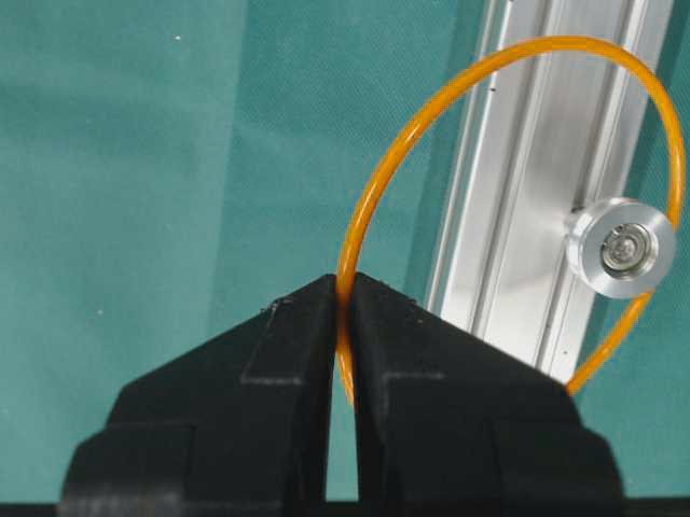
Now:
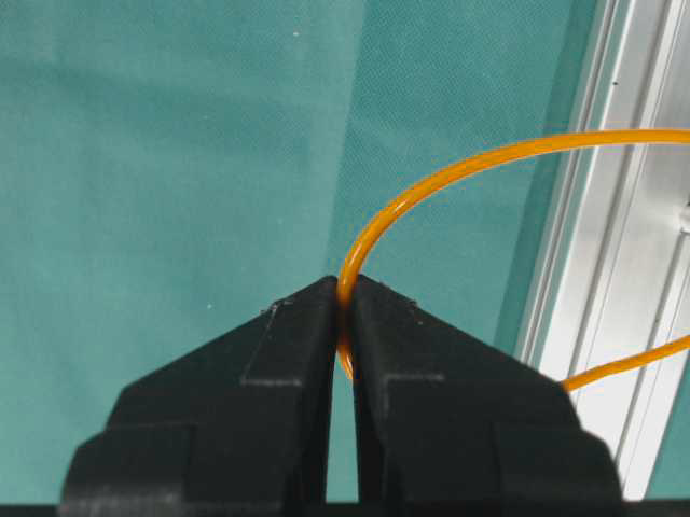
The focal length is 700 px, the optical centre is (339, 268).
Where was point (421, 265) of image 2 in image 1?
[314, 271]
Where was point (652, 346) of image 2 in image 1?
[543, 354]
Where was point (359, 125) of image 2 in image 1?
[246, 130]
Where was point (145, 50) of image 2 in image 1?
[23, 52]
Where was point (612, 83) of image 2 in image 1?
[490, 90]
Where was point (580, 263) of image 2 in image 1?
[466, 270]
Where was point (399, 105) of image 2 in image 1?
[286, 109]
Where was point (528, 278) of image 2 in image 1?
[424, 285]
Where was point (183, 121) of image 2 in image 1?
[65, 124]
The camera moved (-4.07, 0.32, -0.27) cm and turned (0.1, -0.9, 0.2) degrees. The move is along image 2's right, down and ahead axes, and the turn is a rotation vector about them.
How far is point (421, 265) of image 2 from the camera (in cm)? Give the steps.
Same point in image 1: (314, 271)
Lens distortion: small
Without the rotation = (314, 271) rotated by (-0.1, 0.9, -0.2) degrees = (325, 272)
Parallax in x = 325 - 421 = -96 px
Pixels from centre = 325 - 339 = -14 px
Depth = (focal length * move right - pixels from centre * move ahead) / parallax = (700 * (-4.07) - (-14) * (-0.27)) / (-96) = (-2849 - 3.78) / (-96) = -2852.78 / (-96) = 29.7 cm
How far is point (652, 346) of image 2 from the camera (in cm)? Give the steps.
Same point in image 1: (543, 354)
Lens distortion: small
Without the rotation = (543, 354) rotated by (-0.1, 0.9, -0.2) degrees = (555, 355)
Parallax in x = 555 - 652 = -97 px
Pixels from centre = 555 - 339 = 216 px
Depth = (focal length * move right - pixels from centre * move ahead) / parallax = (700 * (-4.07) - 216 * (-0.27)) / (-97) = (-2849 - (-58.32)) / (-97) = -2790.68 / (-97) = 28.8 cm
